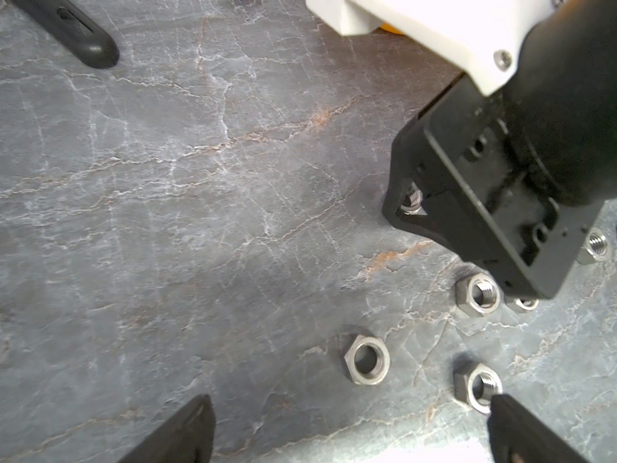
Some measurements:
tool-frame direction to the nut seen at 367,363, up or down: down
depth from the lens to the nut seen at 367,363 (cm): 16
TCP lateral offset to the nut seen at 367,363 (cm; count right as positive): +1
